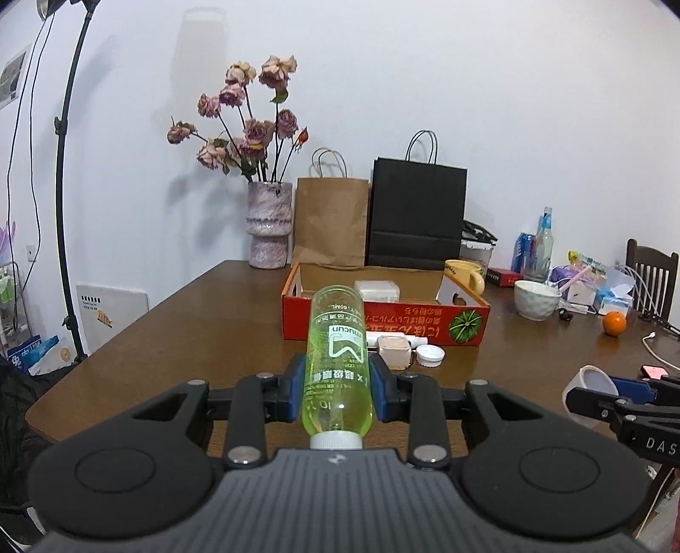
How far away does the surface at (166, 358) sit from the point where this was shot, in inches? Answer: 15.1 in, roughly.
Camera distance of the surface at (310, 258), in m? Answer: Depth: 0.890 m.
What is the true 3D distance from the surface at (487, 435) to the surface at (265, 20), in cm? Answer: Roughly 115.9 cm.
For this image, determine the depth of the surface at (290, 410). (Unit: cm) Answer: That's 10.0 cm.
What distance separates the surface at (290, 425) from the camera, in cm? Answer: 29.8 cm from the camera.
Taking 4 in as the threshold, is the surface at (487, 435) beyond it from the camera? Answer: No
